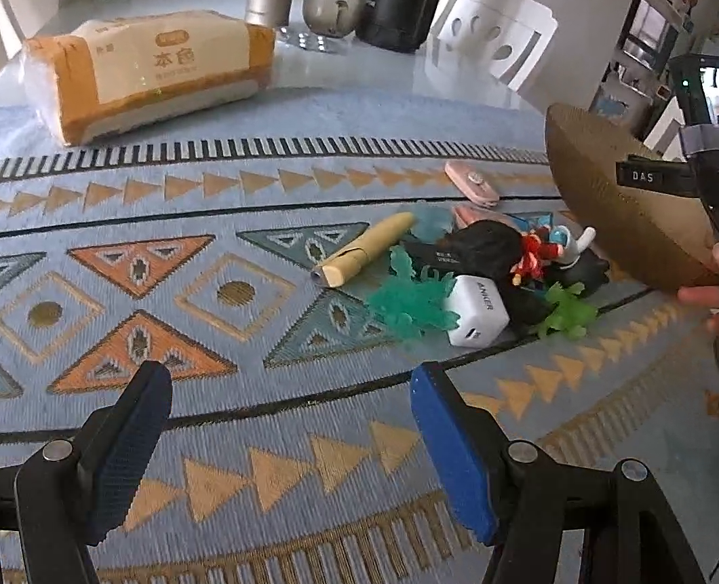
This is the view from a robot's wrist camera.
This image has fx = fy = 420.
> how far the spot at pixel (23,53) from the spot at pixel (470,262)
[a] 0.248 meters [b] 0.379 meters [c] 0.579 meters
b
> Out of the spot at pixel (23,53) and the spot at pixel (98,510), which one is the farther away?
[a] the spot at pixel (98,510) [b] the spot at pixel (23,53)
b
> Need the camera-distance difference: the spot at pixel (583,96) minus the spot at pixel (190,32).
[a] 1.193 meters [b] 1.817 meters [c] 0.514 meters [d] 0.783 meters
a
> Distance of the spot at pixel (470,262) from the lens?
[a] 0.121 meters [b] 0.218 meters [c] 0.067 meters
b
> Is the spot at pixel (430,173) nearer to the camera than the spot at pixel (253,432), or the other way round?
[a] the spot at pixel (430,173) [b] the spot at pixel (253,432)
b
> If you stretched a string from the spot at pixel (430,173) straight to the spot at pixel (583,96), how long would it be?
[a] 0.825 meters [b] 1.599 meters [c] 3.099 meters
b
